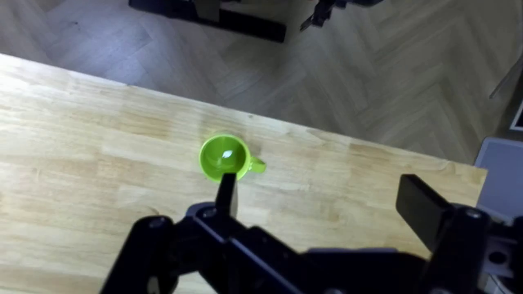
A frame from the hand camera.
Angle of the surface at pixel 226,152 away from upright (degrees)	86
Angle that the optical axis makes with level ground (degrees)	78
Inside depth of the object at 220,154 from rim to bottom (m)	0.088
